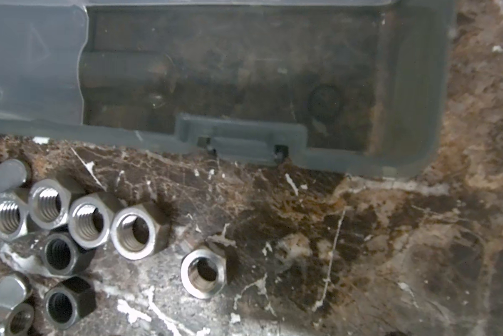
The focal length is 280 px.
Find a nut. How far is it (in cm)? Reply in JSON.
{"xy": [141, 225], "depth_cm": 14.2}
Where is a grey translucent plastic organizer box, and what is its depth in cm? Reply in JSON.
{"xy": [252, 51], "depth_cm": 12.9}
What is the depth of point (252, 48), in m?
0.13
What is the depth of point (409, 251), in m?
0.12
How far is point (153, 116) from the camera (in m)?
0.14
